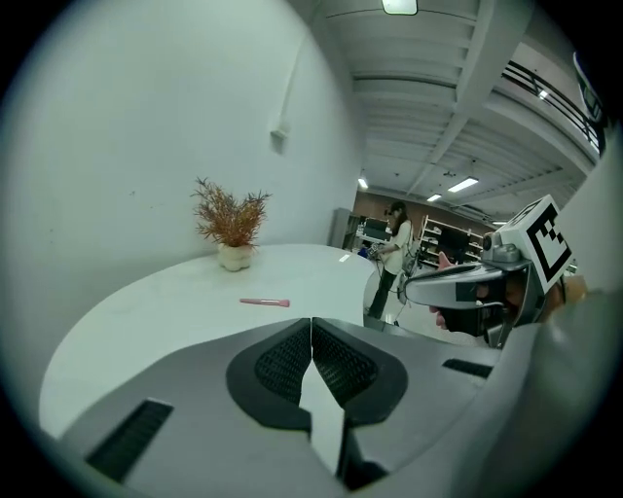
Of the surface at <248, 276> and the surface at <418, 347>, the one in front from the camera's view is the surface at <418, 347>.
Of the pale pot at <236, 256> and the surface at <361, 135>, the one in front from the camera's view is the pale pot at <236, 256>.
Of the surface at <195, 169> and the surface at <373, 293>, the one in front from the camera's view is the surface at <195, 169>.
Of the surface at <318, 298> and the surface at <326, 142>, the one in front from the camera's view is the surface at <318, 298>.
The pale pot at <236, 256> and the surface at <195, 169> are 31.1 cm apart.
The surface at <248, 276> and the surface at <418, 347> are 44.4 cm apart.
